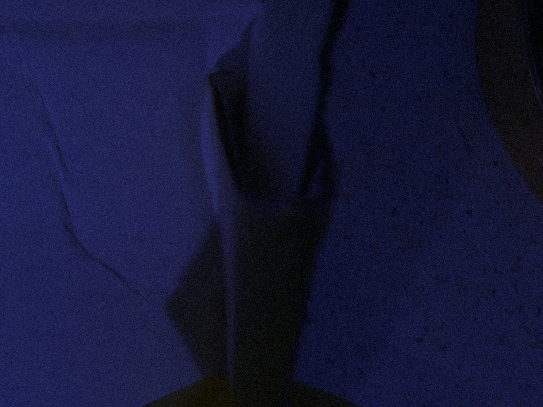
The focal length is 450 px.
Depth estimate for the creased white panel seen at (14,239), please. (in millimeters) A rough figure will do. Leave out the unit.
122
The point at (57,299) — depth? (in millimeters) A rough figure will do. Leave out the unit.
122
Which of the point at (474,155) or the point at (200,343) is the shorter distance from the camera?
point at (200,343)
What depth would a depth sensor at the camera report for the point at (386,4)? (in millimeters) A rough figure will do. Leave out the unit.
156
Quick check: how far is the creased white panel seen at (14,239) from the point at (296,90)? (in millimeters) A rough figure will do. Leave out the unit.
93
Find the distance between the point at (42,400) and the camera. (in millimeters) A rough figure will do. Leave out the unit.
118
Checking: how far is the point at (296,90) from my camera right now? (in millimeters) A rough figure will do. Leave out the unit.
141
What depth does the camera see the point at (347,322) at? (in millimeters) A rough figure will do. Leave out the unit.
138
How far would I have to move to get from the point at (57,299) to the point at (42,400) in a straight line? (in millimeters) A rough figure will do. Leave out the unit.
29
